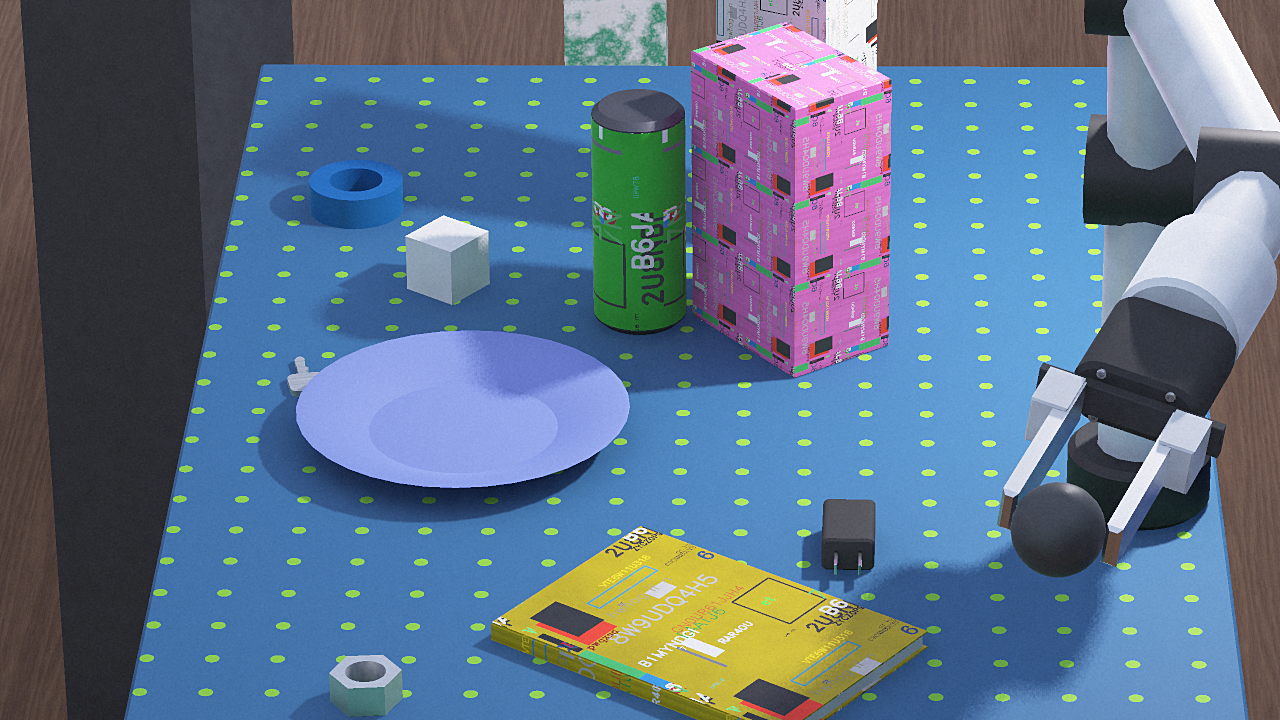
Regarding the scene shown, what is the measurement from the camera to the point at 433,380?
3194 mm

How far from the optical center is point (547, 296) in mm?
3297

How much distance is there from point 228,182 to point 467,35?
139.0cm

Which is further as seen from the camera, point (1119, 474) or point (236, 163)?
point (236, 163)

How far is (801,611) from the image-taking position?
2953mm

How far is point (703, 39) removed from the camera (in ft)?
19.211

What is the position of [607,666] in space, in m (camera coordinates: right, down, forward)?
(-0.017, 0.156, 2.905)

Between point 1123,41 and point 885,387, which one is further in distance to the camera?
point 885,387

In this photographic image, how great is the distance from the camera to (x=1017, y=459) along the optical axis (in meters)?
3.117

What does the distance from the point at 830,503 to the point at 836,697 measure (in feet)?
0.593

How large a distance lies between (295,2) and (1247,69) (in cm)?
319.7

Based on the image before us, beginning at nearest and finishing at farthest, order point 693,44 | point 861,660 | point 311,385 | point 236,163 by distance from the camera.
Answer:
1. point 861,660
2. point 311,385
3. point 236,163
4. point 693,44

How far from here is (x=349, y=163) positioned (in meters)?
3.413

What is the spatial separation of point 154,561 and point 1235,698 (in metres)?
1.693

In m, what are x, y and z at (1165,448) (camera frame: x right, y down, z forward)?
(0.240, 0.040, 2.598)

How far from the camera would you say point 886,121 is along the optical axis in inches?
124.81

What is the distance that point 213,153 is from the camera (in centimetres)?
438.8
